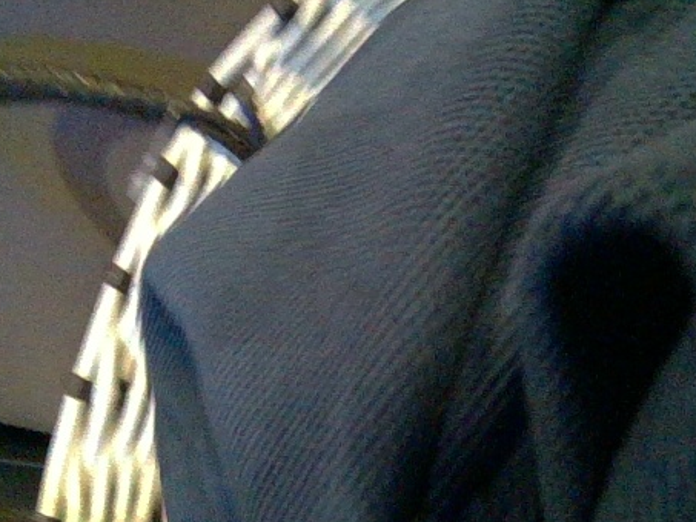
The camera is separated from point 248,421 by 6.7cm.
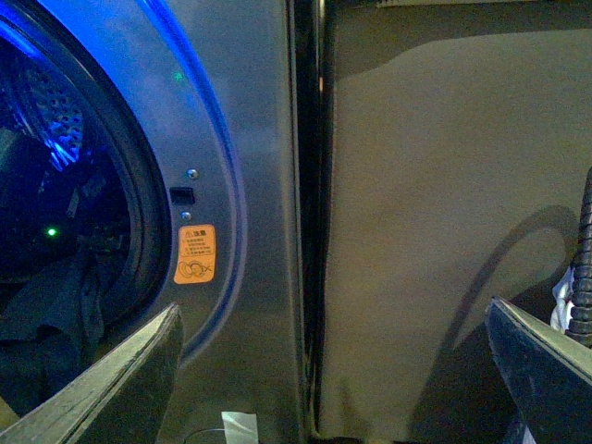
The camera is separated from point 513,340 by 8.8cm.
